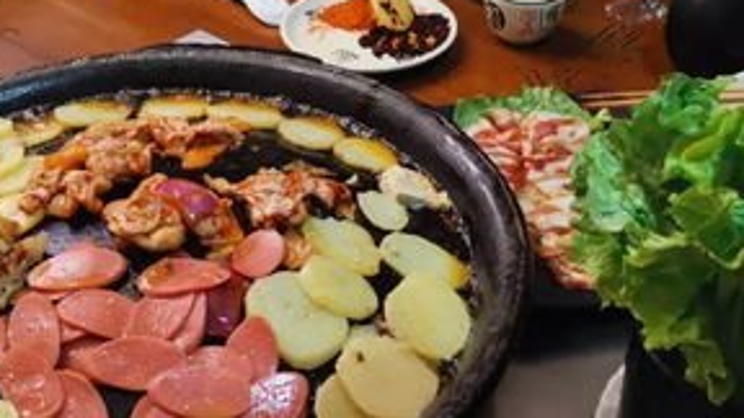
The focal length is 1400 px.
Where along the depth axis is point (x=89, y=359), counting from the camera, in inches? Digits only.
32.1
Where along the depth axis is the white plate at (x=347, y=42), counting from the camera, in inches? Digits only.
42.5
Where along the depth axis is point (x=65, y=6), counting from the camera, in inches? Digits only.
45.0
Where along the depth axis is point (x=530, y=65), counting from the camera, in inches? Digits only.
41.7
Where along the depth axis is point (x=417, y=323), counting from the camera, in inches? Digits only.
31.9
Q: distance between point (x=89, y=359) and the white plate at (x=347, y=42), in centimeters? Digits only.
38.5
